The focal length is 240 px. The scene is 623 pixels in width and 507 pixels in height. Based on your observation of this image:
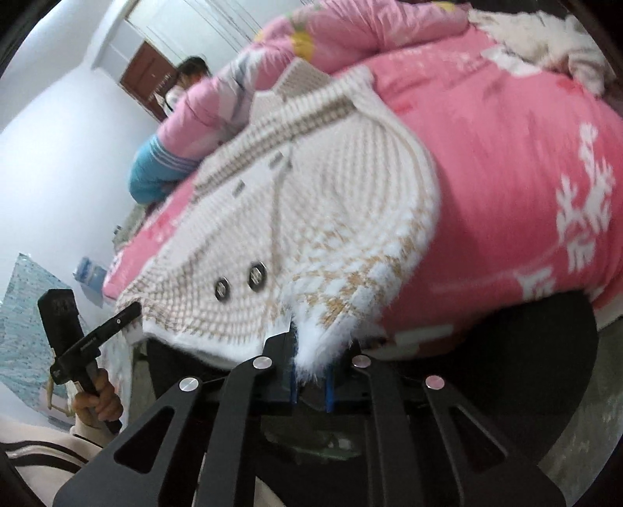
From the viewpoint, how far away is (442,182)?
16.4 cm

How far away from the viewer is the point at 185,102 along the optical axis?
2.158ft

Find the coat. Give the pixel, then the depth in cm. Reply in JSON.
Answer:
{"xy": [331, 202], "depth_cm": 21.0}

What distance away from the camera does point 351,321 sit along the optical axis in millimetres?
92

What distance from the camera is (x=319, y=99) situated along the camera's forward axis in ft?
1.119

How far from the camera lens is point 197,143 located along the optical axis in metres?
0.759

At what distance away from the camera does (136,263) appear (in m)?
0.625

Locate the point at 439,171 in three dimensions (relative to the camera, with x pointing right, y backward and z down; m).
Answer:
(0.110, -0.170, -0.072)

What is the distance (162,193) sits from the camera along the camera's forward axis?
984mm

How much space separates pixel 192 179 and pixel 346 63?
65.6 centimetres

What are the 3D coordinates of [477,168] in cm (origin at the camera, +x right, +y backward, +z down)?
(13.5, -14.7, -7.2)

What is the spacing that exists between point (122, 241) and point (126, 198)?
1538mm

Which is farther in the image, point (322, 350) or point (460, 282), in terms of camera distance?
point (460, 282)

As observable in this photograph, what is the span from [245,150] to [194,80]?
4.470 feet

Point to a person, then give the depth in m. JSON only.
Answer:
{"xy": [187, 78], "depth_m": 1.081}

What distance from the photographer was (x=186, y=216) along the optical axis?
0.464 metres

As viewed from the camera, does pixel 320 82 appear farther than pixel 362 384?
Yes

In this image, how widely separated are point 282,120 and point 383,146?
9.43 inches

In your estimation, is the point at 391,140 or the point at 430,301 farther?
the point at 391,140
